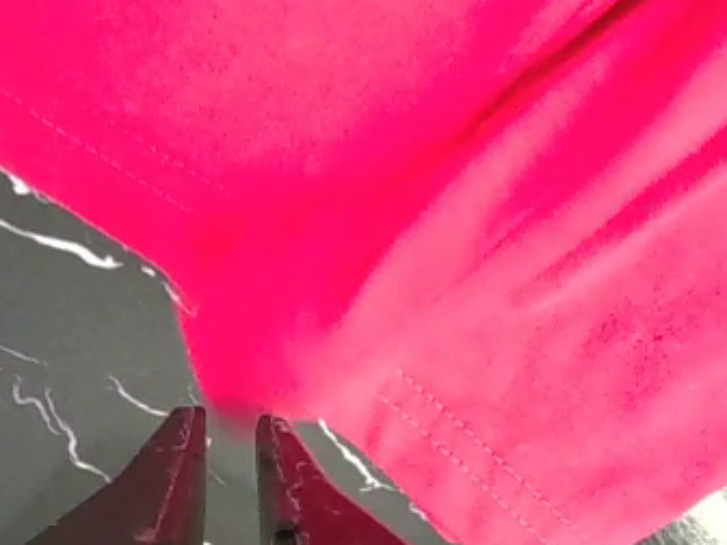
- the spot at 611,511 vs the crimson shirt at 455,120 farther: The spot at 611,511.
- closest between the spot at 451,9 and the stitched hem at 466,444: The spot at 451,9.
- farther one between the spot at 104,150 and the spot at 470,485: The spot at 470,485.
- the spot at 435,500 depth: 197 mm.
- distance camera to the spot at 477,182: 163 mm.
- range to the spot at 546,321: 183 mm.
